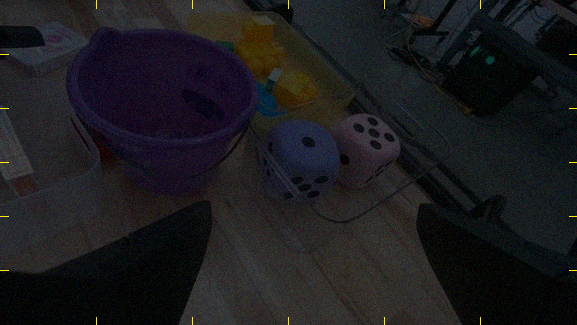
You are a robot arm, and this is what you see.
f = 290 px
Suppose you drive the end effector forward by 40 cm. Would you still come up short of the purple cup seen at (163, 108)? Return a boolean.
False
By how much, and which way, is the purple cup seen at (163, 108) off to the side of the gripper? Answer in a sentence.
In the left-right direction, the purple cup seen at (163, 108) is displaced from the claw by 17.0 cm to the left.
